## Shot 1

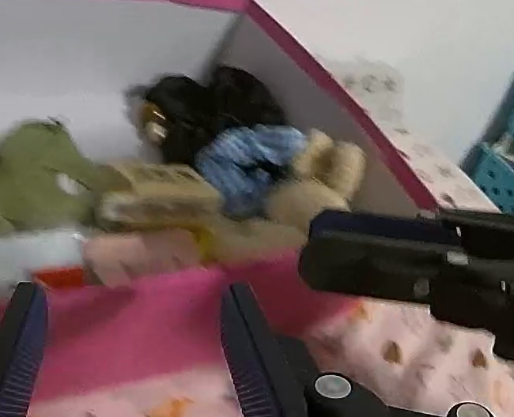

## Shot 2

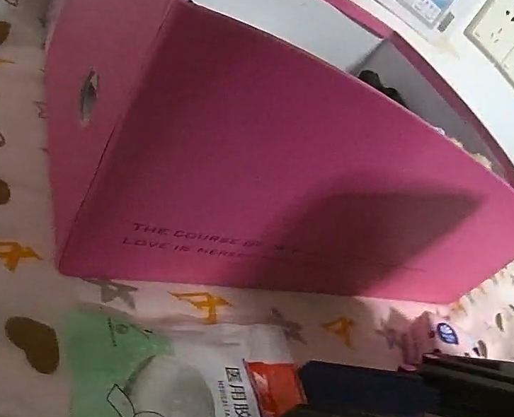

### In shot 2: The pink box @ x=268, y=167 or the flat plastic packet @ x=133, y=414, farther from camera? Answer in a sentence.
It's the pink box.

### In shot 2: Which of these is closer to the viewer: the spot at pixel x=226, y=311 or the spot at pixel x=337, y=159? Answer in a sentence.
The spot at pixel x=337, y=159 sits closer.

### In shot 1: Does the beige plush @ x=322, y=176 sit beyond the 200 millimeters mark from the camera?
Yep.

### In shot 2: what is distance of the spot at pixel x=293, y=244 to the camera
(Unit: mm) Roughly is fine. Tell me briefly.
Somewhere near 175 millimeters.

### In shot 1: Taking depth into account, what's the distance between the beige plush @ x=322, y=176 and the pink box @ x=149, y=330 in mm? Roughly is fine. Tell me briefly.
Somewhere around 164 millimeters.

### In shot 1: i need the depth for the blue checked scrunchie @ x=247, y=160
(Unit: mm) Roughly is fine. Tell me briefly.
Close to 322 millimeters.

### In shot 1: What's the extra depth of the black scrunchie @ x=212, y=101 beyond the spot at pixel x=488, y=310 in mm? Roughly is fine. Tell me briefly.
Roughly 233 millimeters.

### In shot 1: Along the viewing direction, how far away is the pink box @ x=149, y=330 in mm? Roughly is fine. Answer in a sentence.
It's roughly 185 millimeters from the lens.

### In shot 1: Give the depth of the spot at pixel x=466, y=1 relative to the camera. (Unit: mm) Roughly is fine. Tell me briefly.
592 millimeters or so.

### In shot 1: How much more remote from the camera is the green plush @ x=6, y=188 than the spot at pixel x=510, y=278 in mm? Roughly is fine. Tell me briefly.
93 millimeters more distance.

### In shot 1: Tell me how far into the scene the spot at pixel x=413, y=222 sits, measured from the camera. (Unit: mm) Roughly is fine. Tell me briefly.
Looks like 180 millimeters.

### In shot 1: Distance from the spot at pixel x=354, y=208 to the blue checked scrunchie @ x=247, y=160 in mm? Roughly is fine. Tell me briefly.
Looks like 78 millimeters.

